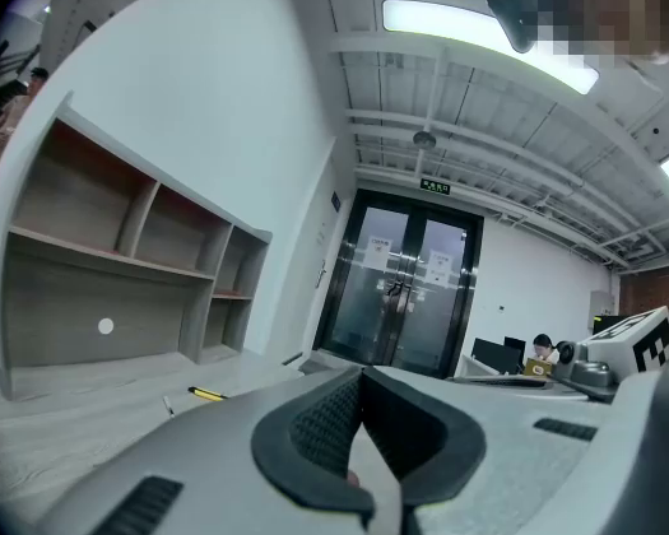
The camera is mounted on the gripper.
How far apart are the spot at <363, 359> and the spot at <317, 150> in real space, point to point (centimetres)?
239
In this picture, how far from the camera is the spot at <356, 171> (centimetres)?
236
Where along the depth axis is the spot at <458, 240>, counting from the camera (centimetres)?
232
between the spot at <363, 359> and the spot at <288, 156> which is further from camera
spot at <363, 359>
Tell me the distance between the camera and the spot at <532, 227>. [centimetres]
186
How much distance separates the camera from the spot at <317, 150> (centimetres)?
136
